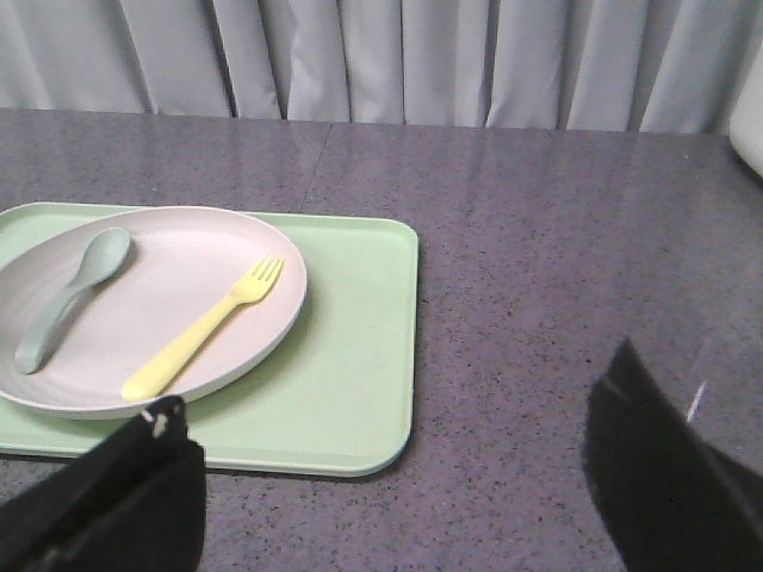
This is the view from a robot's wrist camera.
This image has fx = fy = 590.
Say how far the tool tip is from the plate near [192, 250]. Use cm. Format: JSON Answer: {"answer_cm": 42.1}
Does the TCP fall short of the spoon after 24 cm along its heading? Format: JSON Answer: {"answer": true}
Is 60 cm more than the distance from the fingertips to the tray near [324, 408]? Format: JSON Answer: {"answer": true}
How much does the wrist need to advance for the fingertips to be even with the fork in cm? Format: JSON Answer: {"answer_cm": 32.6}
